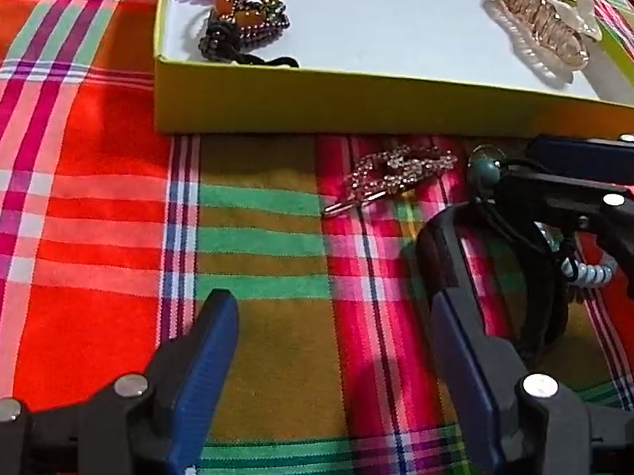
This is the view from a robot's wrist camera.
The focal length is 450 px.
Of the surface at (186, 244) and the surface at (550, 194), the surface at (186, 244) is lower.
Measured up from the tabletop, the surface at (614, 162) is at 3.5 centimetres.
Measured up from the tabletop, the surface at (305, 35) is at 0.0 centimetres.
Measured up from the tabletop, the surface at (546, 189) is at 2.9 centimetres.
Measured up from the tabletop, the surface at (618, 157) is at 3.8 centimetres.
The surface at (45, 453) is 3.6 centimetres above the tabletop.
